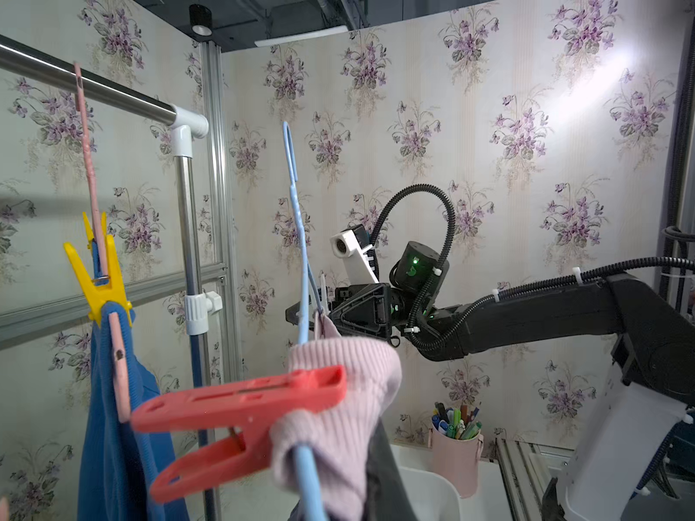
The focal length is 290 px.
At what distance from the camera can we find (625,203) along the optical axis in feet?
1.877

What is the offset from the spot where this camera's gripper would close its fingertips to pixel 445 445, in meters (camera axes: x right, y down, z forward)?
(0.188, 0.286, 0.466)

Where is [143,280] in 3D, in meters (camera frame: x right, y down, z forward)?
(-0.443, 0.041, 0.655)

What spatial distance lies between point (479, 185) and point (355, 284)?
16.78 inches

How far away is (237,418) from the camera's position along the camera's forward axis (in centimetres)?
7.4

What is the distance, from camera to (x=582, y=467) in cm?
34.3

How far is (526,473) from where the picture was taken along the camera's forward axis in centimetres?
61.2

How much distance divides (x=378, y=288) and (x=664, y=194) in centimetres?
64.0

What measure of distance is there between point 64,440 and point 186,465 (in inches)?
26.42

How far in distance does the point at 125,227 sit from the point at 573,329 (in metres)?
0.787

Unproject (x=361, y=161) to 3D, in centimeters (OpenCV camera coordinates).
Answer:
(3.7, -23.3, 73.2)

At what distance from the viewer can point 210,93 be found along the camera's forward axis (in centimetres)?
78.8

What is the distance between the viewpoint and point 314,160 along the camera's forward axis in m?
0.765

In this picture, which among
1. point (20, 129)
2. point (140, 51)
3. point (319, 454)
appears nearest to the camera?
point (319, 454)

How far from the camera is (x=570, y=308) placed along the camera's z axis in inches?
12.96

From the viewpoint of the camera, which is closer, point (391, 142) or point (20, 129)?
point (20, 129)

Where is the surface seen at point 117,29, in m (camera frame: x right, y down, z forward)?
(-0.457, -0.432, 0.595)

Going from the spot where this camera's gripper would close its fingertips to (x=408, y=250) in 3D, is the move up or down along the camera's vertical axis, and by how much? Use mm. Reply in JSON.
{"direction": "up", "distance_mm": 63}

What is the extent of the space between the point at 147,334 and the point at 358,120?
67.4 centimetres

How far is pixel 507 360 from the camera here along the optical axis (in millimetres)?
683

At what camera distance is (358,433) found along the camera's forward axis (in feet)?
0.245

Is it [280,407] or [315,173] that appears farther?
[315,173]

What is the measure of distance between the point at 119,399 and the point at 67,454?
0.545 meters

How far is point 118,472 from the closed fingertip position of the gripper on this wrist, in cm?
22.3

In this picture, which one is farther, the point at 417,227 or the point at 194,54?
the point at 194,54

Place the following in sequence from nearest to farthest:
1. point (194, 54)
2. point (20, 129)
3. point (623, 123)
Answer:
point (20, 129) → point (623, 123) → point (194, 54)

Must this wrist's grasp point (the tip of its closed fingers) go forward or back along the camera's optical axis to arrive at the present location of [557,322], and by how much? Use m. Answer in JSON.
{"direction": "forward", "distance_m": 0.243}
